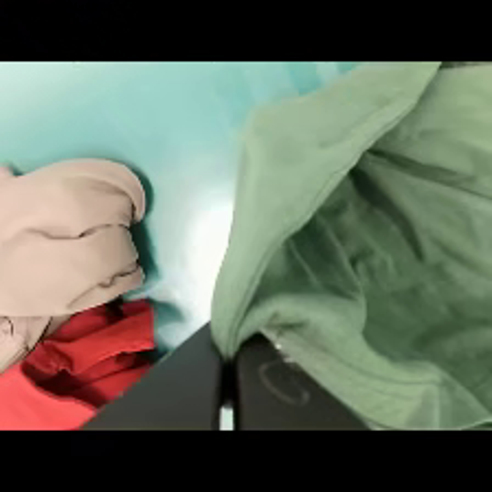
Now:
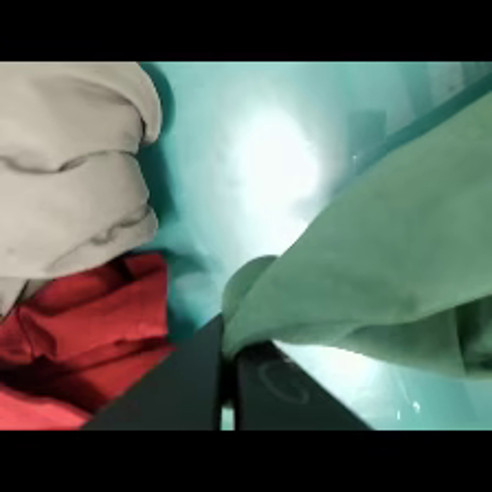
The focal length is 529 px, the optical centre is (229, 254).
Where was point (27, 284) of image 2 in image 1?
[50, 321]
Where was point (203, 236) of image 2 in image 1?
[175, 287]
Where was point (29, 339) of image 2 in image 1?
[54, 359]
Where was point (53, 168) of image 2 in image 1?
[75, 235]
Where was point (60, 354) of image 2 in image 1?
[76, 369]
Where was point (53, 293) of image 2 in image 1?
[69, 328]
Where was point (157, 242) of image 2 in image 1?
[142, 293]
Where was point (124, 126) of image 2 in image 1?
[121, 208]
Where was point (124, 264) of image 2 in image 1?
[118, 308]
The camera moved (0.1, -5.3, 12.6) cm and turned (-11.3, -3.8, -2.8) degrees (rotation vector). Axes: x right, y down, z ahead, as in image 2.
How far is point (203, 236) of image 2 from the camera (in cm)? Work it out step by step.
Same point in image 1: (175, 287)
Lens distortion: small
Without the rotation = (175, 287) rotated by (11.3, 3.8, 2.8) degrees = (211, 180)
Shift in y = 180 - 236 = -56 px
Pixels from centre = 180 - 254 = -74 px
Depth = (focal length * move down - pixels from centre * move ahead) / shift = (529 * (-5.3) - (-74) * 12.6) / (-56) = (-2803.7 - (-932.4)) / (-56) = -1871.3 / (-56) = 33.4 cm
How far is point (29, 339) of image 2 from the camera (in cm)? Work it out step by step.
Same point in image 1: (54, 359)
Lens distortion: small
Without the rotation = (54, 359) rotated by (11.3, 3.8, 2.8) degrees = (93, 245)
Shift in y = 245 - 339 = -94 px
Pixels from centre = 245 - 254 = -9 px
Depth = (focal length * move down - pixels from centre * move ahead) / shift = (529 * (-5.3) - (-9) * 12.6) / (-94) = (-2803.7 - (-113.4)) / (-94) = -2690.3 / (-94) = 28.6 cm
